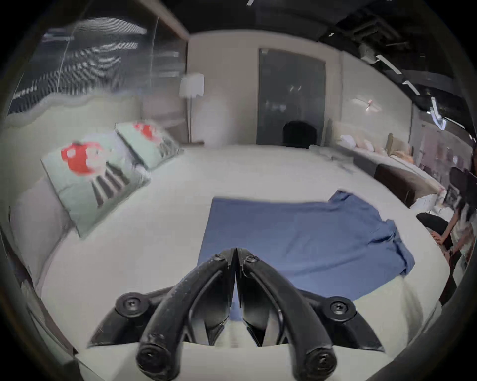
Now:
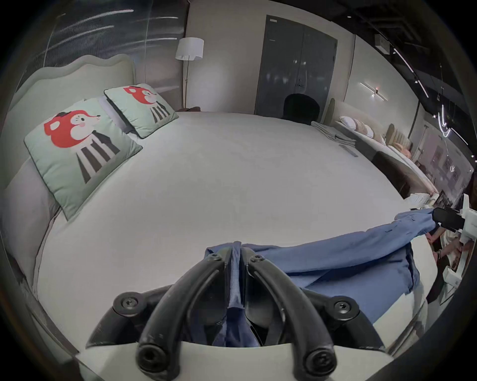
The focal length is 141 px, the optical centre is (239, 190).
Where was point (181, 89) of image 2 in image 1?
[186, 123]
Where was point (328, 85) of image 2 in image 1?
[323, 107]
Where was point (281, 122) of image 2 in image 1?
[280, 148]
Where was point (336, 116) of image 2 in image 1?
[335, 137]
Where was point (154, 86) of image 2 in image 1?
[160, 121]
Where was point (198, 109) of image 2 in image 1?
[202, 142]
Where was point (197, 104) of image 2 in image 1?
[201, 137]
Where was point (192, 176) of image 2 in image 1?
[195, 205]
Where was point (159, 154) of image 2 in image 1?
[165, 186]
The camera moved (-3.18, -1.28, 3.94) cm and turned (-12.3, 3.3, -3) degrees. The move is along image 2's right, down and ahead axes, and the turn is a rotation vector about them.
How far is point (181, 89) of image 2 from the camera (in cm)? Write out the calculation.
In image 1: (186, 123)
Lens distortion: too large to triangulate
Depth ≈ 191.9 cm
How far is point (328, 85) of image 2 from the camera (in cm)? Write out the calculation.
In image 1: (323, 107)
Lens distortion: too large to triangulate
Depth ≈ 192.3 cm
